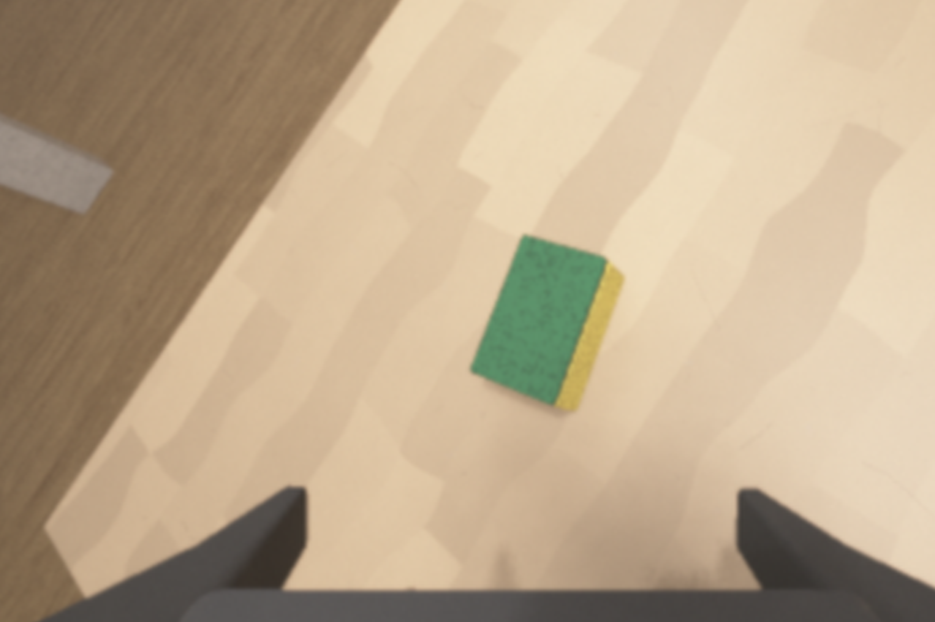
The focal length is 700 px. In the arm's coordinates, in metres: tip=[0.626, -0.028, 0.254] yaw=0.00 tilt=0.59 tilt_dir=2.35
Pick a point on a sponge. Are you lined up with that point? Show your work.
Sponge: at (547, 321)
Where the gripper would land: (705, 503)
Gap right in the image ≈ -0.071 m
Gap up in the image ≈ 0.095 m
Image right, in the arm's axes = (cos(yaw), sin(yaw)) = (cos(0.00), sin(0.00)) = (1.000, 0.000)
Image up, in the arm's axes = (-sin(yaw), cos(yaw)) = (0.000, 1.000)
Move = gap right × image right + gap up × image up = -0.071 × (1.000, 0.000) + 0.095 × (0.000, 1.000) = (-0.071, 0.095) m
Target = tip + move = (0.626, -0.028) + (-0.071, 0.095) = (0.555, 0.067) m
Distance to move = √((-0.071)² + 0.095²) = 0.119 m
Lined up (within 0.02 m)? 0.119 ≥ 0.02, so no
